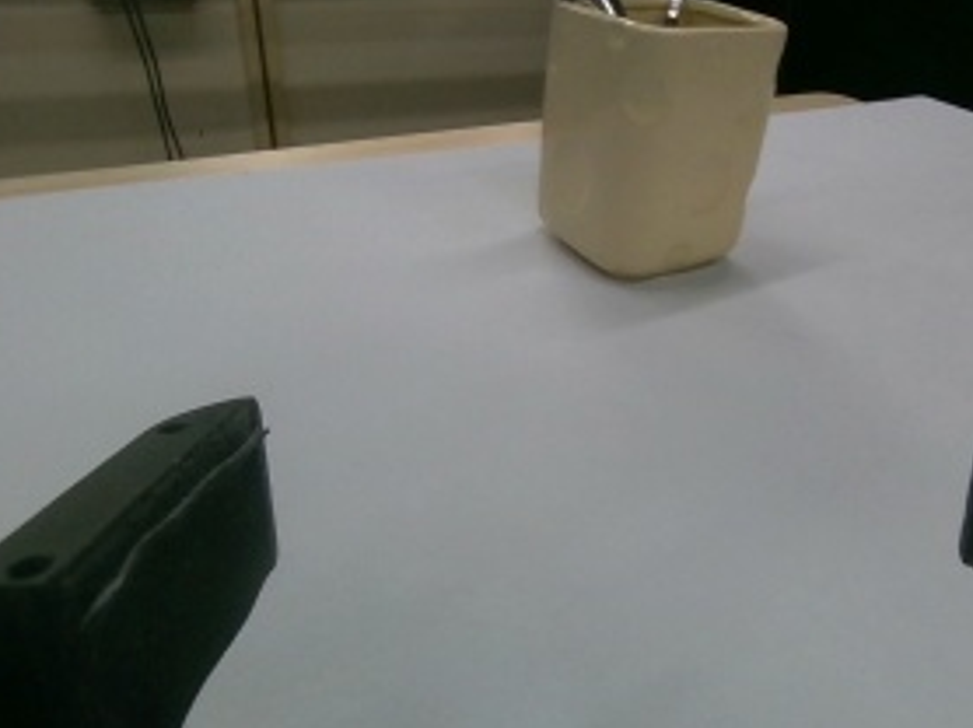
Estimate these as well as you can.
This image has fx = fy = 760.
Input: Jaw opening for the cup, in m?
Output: About 0.098 metres
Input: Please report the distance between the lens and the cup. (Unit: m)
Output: About 0.294 metres
